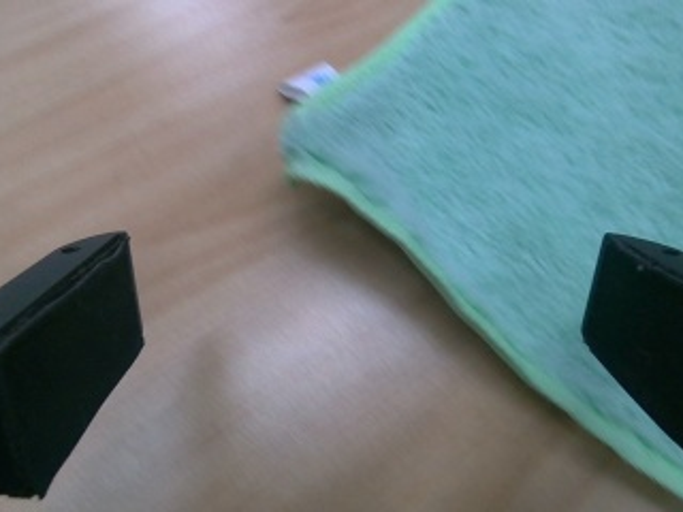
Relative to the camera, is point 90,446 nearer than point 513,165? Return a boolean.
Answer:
true
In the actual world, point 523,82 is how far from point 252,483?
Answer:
14.9 cm
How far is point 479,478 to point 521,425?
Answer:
1.7 cm
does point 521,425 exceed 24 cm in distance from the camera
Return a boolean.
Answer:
false
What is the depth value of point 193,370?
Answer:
11.8 cm
